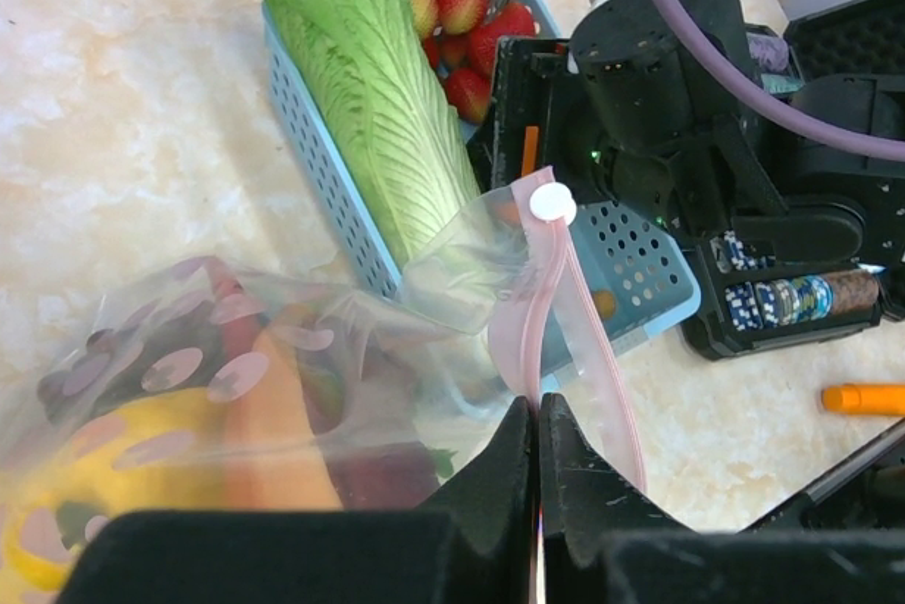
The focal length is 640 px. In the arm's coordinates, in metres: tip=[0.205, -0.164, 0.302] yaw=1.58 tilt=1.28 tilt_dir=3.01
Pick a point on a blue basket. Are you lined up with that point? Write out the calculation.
Blue basket: pixel (632, 259)
Spot straight below the gripper: (341, 514)
Error right in the image ≈ 0.185 m
Error up in the image ≈ 0.191 m
Image right, in the arm's axes = (cos(yaw), sin(yaw)) = (cos(1.58), sin(1.58)) = (-0.009, 1.000)
Image up, in the arm's axes = (-sin(yaw), cos(yaw)) = (-1.000, -0.009)
Move = error right × image right + error up × image up = 0.185 × (-0.009, 1.000) + 0.191 × (-1.000, -0.009) = (-0.193, 0.183) m
New position = tip + move = (0.205, -0.164) + (-0.193, 0.183) = (0.012, 0.019) m
Length of the move = √((-0.193)² + 0.183²) = 0.266 m
Lined up (within 0.02 m)? 0.266 ≥ 0.02, so no
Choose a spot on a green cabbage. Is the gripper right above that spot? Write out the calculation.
Green cabbage: pixel (341, 18)
Spot straight below the gripper: (341, 514)
Error right in the image ≈ -0.052 m
Error up in the image ≈ 0.250 m
Image right, in the arm's axes = (cos(yaw), sin(yaw)) = (cos(1.58), sin(1.58)) = (-0.009, 1.000)
Image up, in the arm's axes = (-sin(yaw), cos(yaw)) = (-1.000, -0.009)
Move = error right × image right + error up × image up = -0.052 × (-0.009, 1.000) + 0.250 × (-1.000, -0.009) = (-0.250, -0.054) m
New position = tip + move = (0.205, -0.164) + (-0.250, -0.054) = (-0.045, -0.218) m
Length of the move = √((-0.250)² + (-0.054)²) = 0.256 m
Lined up (within 0.02 m)? 0.256 ≥ 0.02, so no
